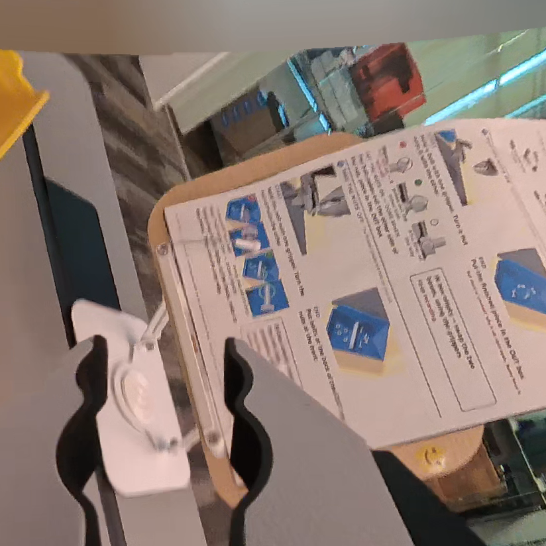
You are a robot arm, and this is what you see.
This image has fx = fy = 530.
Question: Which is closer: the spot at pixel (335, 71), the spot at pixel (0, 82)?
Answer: The spot at pixel (0, 82) is the nearer one.

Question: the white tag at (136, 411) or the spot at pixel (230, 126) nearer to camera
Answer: The nearer one is the white tag at (136, 411).

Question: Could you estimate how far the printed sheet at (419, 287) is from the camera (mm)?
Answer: Somewhere near 514mm.

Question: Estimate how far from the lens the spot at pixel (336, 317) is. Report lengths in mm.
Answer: I'd say 507mm.

